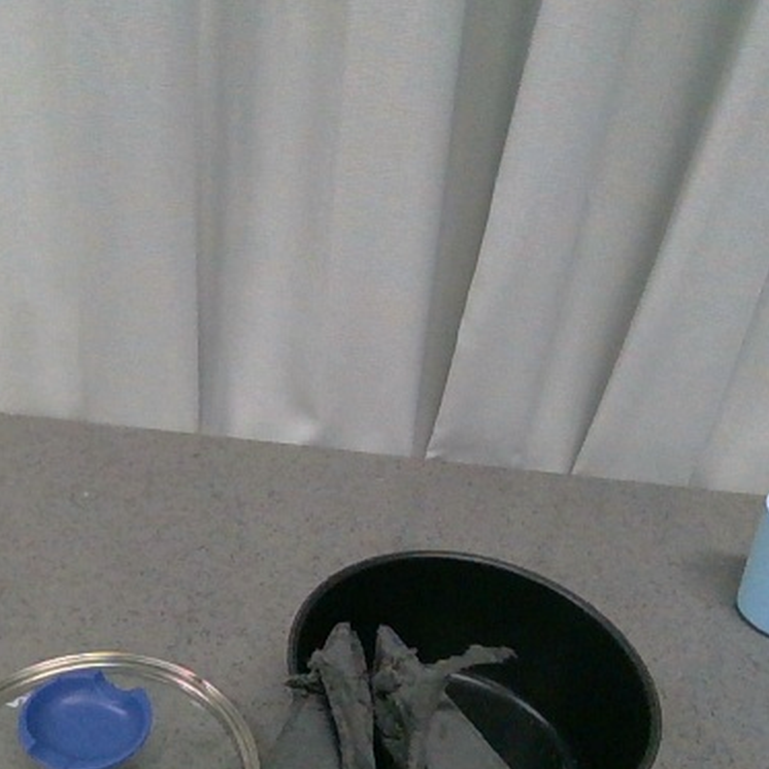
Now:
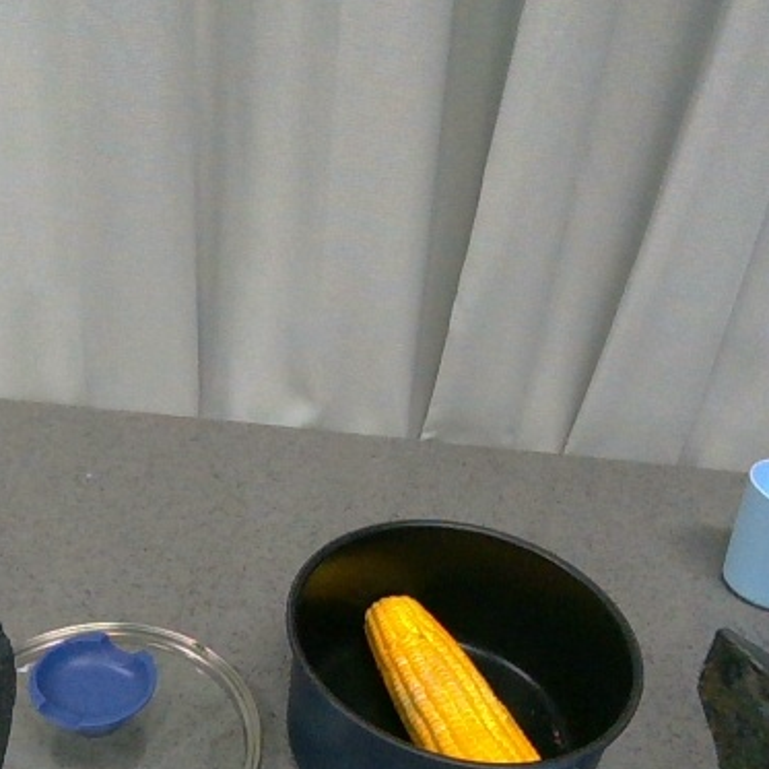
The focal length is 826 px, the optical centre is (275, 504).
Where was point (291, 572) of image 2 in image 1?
[293, 599]
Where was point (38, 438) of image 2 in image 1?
[33, 454]
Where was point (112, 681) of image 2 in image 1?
[105, 721]
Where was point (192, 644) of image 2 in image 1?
[190, 677]
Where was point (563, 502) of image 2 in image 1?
[572, 524]
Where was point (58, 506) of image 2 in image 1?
[53, 526]
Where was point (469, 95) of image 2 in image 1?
[479, 108]
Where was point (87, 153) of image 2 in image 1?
[86, 163]
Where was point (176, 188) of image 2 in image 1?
[177, 200]
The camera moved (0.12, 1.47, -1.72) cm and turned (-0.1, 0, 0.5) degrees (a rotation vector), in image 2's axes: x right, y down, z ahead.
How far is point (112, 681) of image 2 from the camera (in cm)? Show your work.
In image 1: (105, 721)
Lens distortion: small
With the camera's turn undone = (105, 721) rotated by (0.1, 0, -0.5) degrees = (107, 721)
Shift in y = 721 - 681 = 40 px
Pixels from centre = 721 - 504 = 217 px
Depth = (focal length * move down - pixels from centre * move ahead) / shift = (826 * 1.47 - 217 * (-1.72)) / 40 = (1214.22 - (-373.24)) / 40 = 1587.46 / 40 = 39.7 cm
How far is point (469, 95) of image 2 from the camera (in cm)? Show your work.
In image 1: (479, 108)
Lens distortion: small
With the camera's turn undone = (479, 108) rotated by (0.1, 0, -0.5) degrees = (476, 104)
Shift in y = 104 - 95 = 9 px, too small to triangulate
Depth by eye ≈ 57.6 cm
